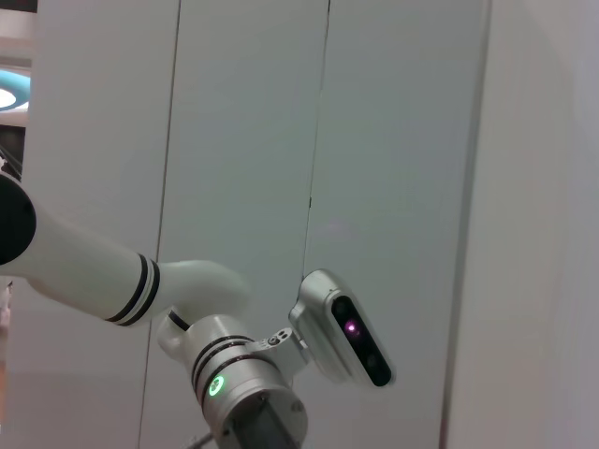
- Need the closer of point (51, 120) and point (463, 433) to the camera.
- Point (463, 433)
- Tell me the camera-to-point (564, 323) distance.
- 86 cm
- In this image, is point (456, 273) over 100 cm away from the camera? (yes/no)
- Yes
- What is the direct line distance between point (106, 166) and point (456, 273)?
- 91 cm
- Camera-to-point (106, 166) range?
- 145 cm
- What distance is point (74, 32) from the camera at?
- 144 cm
